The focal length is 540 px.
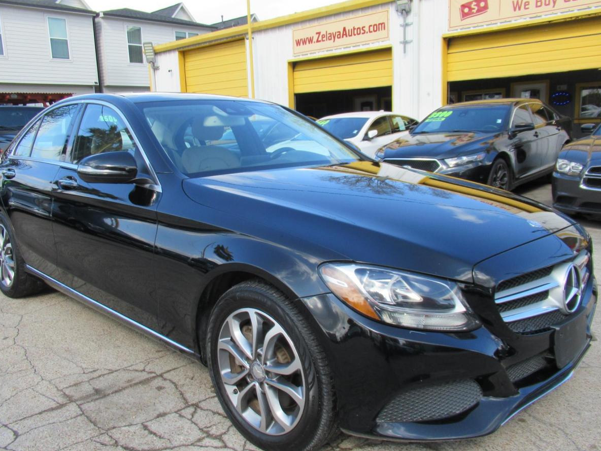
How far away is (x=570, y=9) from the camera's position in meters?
11.2

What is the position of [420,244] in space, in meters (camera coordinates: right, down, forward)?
(0.46, 0.07, 2.11)

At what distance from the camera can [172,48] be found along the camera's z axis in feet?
65.3

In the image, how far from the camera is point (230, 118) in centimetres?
347

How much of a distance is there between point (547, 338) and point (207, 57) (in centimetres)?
1829

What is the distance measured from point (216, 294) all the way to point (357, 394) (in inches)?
33.7

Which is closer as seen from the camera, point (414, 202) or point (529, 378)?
point (529, 378)

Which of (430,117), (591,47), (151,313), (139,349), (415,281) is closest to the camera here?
(415,281)

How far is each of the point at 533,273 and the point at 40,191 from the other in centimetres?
319

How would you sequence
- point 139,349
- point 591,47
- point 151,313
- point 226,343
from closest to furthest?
point 226,343 → point 151,313 → point 139,349 → point 591,47

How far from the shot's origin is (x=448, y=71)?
13.3 meters

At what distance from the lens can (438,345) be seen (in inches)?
77.1

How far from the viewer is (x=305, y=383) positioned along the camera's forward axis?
2.13 metres

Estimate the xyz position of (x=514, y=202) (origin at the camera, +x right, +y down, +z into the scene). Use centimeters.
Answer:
(113, -12, 290)

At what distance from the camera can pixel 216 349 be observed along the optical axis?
8.22 feet

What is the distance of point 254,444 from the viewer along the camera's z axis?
93.6 inches

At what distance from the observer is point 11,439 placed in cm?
252

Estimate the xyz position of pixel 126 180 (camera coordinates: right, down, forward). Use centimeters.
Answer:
(-94, -24, 290)

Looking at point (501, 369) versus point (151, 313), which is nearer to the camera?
point (501, 369)

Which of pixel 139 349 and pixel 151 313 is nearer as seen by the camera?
pixel 151 313

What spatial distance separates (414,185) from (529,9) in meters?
10.6

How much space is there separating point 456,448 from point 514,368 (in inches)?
21.0

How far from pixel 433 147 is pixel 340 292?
6.29 metres
